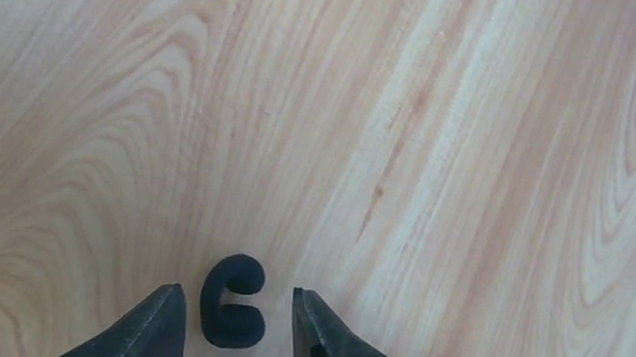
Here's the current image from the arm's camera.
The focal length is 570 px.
Ignoring sideways offset, the black earbud is ahead of the fingertips along the tool axis by 0.006 m.
